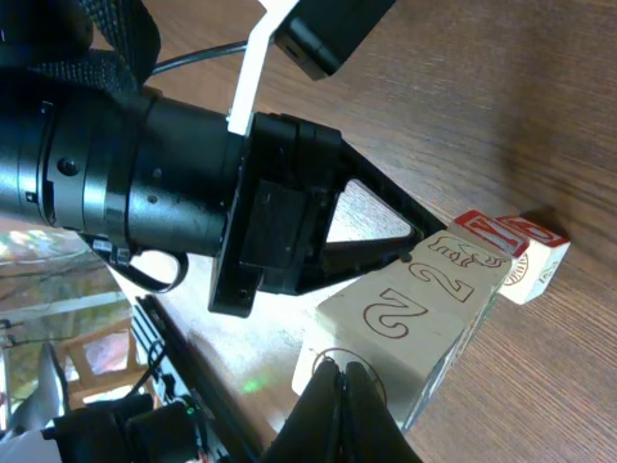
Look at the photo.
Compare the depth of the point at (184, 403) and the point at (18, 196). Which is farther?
point at (184, 403)
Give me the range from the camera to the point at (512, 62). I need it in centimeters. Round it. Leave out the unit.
20
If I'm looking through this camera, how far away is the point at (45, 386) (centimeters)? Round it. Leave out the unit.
171
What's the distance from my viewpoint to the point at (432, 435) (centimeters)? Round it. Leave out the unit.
26
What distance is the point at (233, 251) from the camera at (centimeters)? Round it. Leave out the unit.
13
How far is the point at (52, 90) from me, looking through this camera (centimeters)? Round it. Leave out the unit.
14
